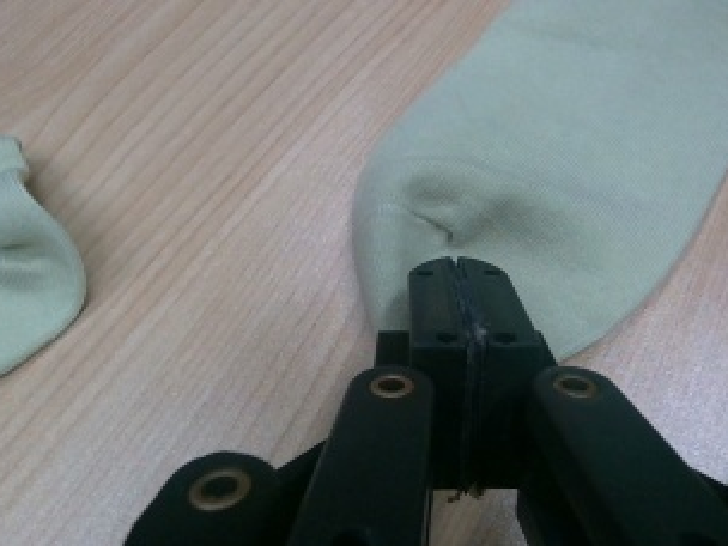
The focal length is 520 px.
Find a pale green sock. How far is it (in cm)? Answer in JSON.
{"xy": [547, 168], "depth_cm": 12.7}
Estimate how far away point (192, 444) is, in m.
0.105
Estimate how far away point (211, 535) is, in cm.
5.1
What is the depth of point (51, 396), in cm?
11.2
